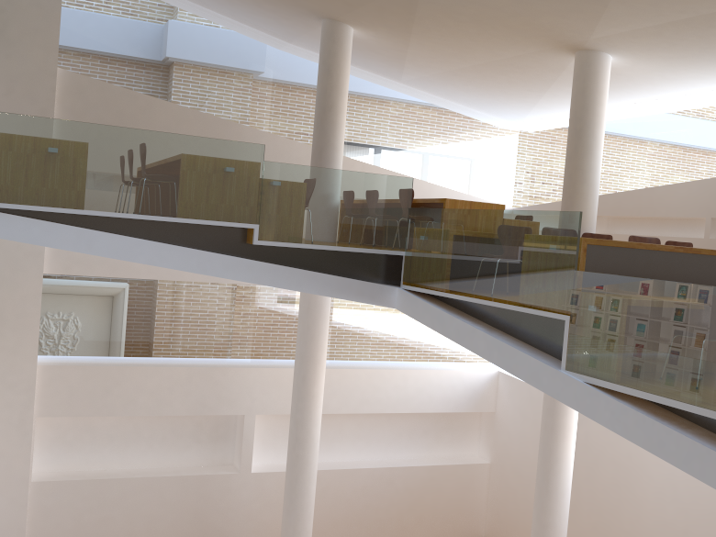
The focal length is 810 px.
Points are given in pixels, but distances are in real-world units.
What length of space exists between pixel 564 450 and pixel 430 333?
15.0 ft

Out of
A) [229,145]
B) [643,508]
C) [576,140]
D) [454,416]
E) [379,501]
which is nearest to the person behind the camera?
[229,145]

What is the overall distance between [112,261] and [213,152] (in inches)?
184

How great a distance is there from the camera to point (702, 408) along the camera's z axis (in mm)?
5080

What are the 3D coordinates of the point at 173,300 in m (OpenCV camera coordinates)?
(-2.78, 0.48, 12.27)

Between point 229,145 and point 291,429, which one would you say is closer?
point 229,145

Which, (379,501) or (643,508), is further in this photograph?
(379,501)

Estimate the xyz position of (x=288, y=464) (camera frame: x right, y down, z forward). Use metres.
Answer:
(-0.94, 2.66, 11.08)

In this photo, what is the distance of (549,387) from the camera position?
6304mm

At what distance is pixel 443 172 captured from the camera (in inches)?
545

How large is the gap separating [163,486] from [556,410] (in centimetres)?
601

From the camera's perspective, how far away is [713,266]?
6.72 m

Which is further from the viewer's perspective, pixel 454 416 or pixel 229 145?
pixel 454 416

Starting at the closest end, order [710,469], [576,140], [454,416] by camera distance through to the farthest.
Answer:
[710,469] → [576,140] → [454,416]

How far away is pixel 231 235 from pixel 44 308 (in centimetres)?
487

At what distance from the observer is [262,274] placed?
791cm

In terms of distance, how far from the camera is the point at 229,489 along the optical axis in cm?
1255

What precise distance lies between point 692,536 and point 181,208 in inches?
291

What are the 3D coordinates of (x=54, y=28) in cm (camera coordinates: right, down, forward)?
(-410, -324, 1104)

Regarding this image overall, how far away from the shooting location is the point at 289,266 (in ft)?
27.1

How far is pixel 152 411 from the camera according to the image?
1203cm

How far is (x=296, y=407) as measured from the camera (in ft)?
36.1

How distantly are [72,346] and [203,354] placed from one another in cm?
190
